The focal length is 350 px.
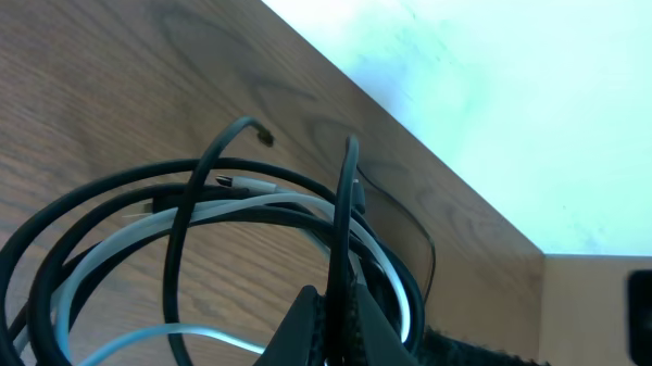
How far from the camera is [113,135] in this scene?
308mm

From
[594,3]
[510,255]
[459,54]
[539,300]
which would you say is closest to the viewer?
[594,3]

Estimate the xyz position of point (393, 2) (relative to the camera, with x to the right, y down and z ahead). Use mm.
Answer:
(73, -194, 374)

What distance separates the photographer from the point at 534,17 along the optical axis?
342 millimetres

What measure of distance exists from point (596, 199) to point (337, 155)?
1.559 ft

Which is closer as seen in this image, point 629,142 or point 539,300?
point 629,142

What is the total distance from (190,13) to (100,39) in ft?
0.31

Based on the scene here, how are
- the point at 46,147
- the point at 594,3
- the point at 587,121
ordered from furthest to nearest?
the point at 587,121, the point at 594,3, the point at 46,147

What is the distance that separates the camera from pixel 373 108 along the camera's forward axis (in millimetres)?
535

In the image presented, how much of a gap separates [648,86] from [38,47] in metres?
0.59

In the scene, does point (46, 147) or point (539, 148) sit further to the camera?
point (539, 148)

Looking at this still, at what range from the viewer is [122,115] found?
314 millimetres

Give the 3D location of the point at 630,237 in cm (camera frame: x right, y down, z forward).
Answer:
(60.9, 10.9, 68.6)

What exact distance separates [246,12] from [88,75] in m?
0.19

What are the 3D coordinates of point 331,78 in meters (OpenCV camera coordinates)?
(0.008, -0.143, 0.484)

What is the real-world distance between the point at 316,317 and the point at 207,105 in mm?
331

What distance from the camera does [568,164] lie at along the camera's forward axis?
1.763 ft

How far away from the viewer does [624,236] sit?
689mm

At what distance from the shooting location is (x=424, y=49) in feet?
1.38

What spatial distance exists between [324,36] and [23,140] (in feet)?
1.08

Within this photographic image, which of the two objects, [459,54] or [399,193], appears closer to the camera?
[459,54]

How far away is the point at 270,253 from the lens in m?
0.40

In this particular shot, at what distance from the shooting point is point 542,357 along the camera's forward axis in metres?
0.82
